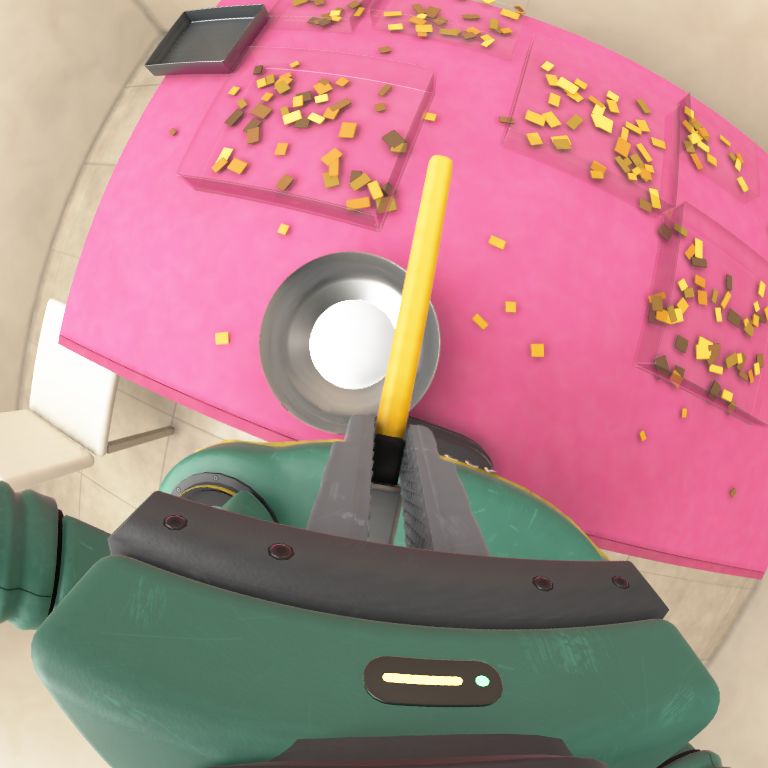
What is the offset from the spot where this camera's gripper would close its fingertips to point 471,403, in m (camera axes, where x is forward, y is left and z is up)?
(0.550, -0.166, -0.009)

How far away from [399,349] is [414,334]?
0.010 m

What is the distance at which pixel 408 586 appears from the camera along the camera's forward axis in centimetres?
6.1

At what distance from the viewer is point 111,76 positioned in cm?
137.1

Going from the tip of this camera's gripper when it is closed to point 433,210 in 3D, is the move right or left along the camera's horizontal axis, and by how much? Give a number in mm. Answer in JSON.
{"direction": "right", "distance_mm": 25}

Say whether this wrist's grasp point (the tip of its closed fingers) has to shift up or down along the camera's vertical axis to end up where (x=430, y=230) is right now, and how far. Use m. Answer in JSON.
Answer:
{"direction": "up", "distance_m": 0.107}

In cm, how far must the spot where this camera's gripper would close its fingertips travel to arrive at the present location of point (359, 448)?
4.6

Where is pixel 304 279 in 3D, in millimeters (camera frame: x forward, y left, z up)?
(686, 146, 191)

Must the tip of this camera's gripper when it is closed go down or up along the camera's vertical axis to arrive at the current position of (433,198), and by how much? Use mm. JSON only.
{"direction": "up", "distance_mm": 127}

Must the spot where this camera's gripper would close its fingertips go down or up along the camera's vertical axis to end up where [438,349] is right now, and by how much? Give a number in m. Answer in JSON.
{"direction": "up", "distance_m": 0.086}

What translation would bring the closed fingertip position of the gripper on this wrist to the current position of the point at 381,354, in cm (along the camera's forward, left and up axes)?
(55.1, 0.6, 8.4)

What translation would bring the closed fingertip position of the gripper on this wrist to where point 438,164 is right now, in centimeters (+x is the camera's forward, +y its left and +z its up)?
(1.0, -2.9, 15.1)

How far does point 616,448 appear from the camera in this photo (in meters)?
0.716

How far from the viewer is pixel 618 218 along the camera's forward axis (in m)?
0.691

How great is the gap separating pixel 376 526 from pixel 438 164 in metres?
0.192

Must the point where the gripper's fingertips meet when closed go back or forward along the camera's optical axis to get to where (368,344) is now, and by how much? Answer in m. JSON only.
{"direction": "forward", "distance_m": 0.551}

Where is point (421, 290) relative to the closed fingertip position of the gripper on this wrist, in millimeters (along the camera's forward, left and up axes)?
(2, -17, 74)

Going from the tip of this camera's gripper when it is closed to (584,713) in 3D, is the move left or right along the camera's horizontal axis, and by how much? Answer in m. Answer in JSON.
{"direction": "right", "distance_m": 0.026}

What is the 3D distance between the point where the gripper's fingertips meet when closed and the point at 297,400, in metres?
0.544
